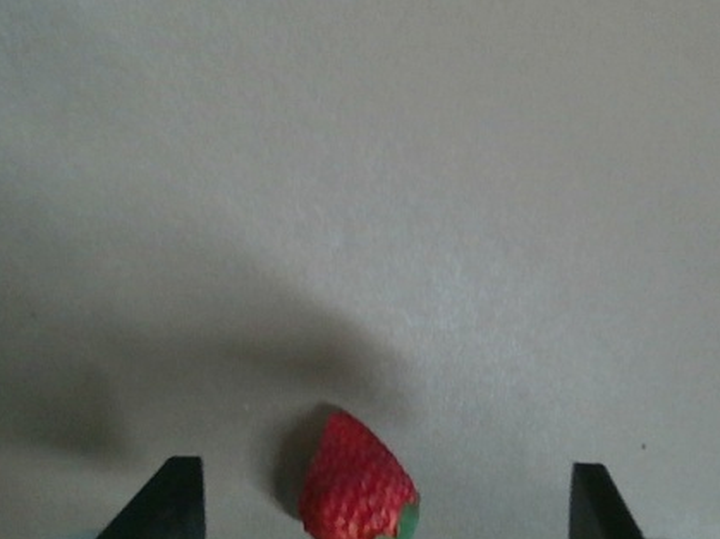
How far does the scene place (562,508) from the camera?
0.709 ft

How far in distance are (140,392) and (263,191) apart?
59 millimetres

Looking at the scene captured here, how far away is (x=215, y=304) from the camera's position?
0.577 feet

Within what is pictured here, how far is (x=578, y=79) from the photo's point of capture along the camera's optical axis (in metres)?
0.20

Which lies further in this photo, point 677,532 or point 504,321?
point 677,532

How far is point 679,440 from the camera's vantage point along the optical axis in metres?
0.23

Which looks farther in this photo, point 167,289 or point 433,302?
point 433,302

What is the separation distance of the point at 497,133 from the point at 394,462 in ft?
0.32

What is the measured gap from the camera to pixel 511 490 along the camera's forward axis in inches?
8.24

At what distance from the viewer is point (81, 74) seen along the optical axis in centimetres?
16.0

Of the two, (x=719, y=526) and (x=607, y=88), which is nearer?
(x=607, y=88)

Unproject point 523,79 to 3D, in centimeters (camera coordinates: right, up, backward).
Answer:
(4.8, 5.6, -19.2)

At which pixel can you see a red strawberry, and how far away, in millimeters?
[358,495], 174 millimeters

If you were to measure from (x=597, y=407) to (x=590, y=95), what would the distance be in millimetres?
102

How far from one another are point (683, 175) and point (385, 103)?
4.20 inches

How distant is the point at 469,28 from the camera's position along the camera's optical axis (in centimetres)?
18.5

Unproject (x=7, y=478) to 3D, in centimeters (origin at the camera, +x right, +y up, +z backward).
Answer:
(-8.3, -5.0, -16.8)

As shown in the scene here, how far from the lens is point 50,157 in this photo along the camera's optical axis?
0.16m
